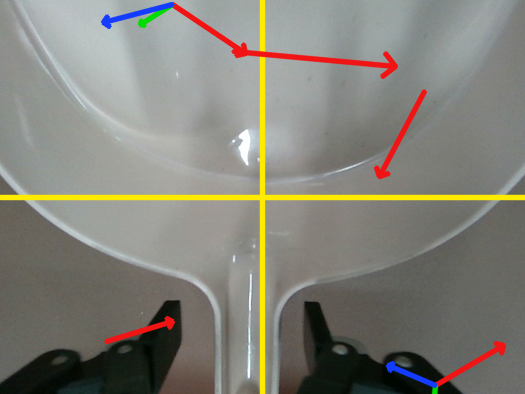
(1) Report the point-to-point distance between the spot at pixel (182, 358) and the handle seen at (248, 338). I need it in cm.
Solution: approx. 17.1 cm
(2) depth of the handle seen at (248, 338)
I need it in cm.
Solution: approx. 14.1 cm
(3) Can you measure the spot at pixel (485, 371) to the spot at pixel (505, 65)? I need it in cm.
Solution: approx. 26.1 cm
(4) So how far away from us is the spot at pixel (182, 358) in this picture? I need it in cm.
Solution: approx. 28.0 cm
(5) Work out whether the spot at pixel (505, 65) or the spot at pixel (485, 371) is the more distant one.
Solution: the spot at pixel (485, 371)
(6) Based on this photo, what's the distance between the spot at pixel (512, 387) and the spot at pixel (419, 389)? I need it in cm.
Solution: approx. 28.2 cm
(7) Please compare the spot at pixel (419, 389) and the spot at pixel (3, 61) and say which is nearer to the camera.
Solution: the spot at pixel (419, 389)
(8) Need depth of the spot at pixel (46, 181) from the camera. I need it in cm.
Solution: approx. 12.6 cm
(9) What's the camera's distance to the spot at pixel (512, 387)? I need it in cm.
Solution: approx. 28.5 cm
